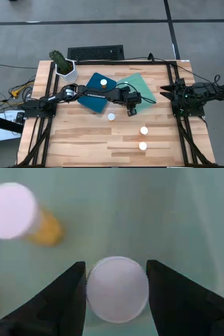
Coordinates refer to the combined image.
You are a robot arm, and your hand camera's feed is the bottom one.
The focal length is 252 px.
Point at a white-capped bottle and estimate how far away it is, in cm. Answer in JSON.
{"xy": [116, 289], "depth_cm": 9.8}
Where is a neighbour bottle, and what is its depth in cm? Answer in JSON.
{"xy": [9, 211], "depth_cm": 10.9}
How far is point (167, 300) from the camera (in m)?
0.081
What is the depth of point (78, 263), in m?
0.103
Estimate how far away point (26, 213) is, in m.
0.109
